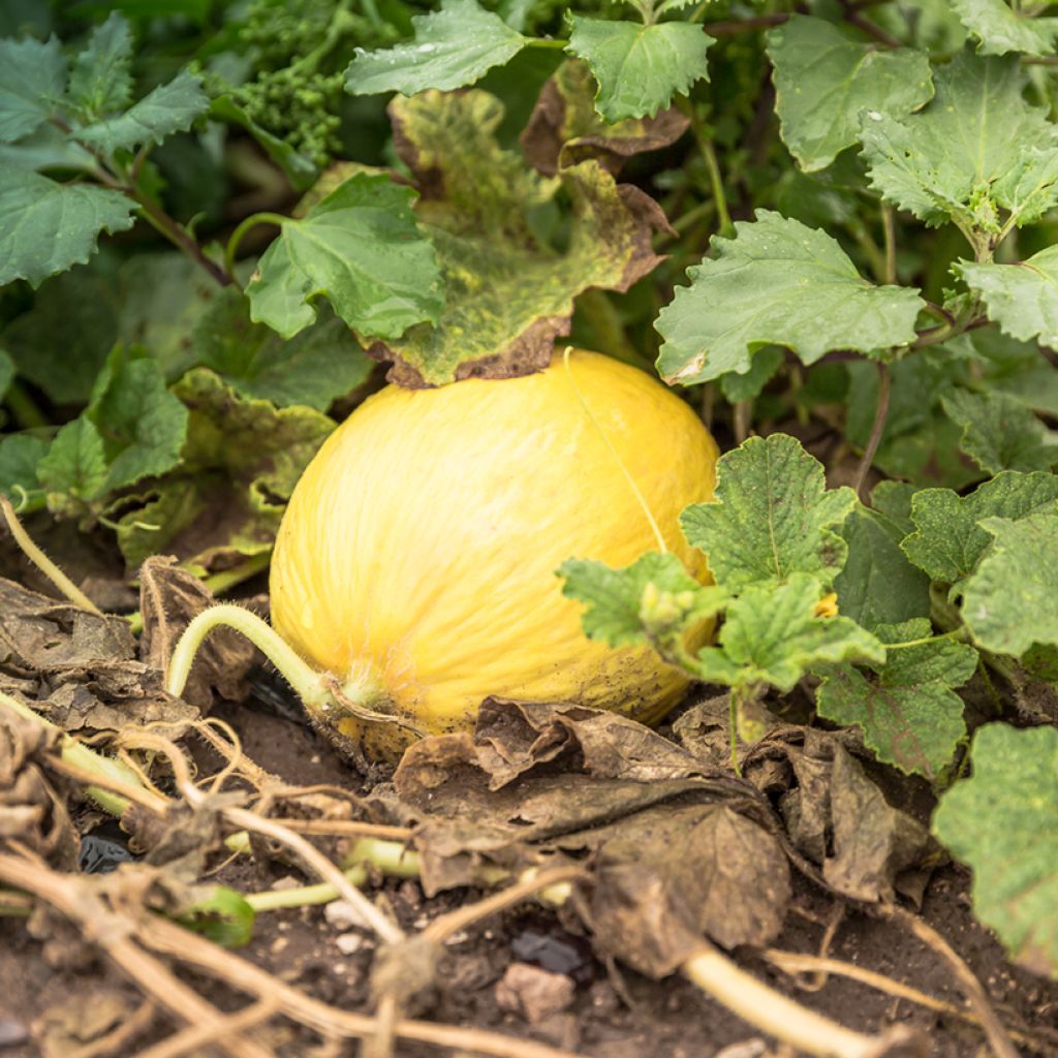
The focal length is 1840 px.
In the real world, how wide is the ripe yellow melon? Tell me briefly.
The estimated width of the ripe yellow melon is 153mm.
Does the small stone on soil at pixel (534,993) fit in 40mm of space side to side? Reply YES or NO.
YES
